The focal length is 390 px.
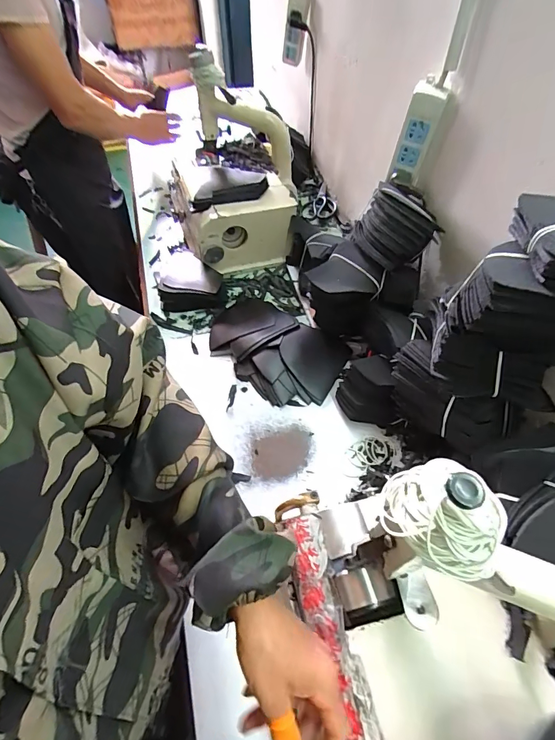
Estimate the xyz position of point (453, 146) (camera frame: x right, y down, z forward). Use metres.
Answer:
(0.300, -0.380, 0.666)

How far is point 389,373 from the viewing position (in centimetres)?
62.3

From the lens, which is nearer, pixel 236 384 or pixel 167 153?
pixel 236 384

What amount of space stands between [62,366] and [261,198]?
666mm

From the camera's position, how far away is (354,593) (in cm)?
40.9

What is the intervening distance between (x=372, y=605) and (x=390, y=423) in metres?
0.31

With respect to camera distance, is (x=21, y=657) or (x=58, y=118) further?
(x=58, y=118)

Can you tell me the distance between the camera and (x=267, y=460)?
2.117 feet

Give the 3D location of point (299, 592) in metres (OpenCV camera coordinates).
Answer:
(0.023, 0.236, 0.415)

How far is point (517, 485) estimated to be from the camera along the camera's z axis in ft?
1.47

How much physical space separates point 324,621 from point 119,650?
0.19 meters

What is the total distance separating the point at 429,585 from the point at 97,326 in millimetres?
413

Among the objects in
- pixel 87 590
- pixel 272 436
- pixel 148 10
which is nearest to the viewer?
pixel 87 590

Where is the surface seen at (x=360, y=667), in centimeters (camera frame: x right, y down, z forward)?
(7.8, 28.1, 37.0)

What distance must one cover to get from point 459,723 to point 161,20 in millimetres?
2771

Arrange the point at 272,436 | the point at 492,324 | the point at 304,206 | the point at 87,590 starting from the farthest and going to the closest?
1. the point at 304,206
2. the point at 272,436
3. the point at 492,324
4. the point at 87,590

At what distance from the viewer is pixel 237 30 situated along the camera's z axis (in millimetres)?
2097

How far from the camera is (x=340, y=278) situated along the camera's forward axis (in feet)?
2.12

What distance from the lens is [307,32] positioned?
36.53 inches

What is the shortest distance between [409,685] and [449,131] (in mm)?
755

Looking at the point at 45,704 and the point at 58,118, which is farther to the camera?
the point at 58,118

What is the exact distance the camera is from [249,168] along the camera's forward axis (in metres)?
0.90

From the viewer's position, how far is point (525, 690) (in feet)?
1.18
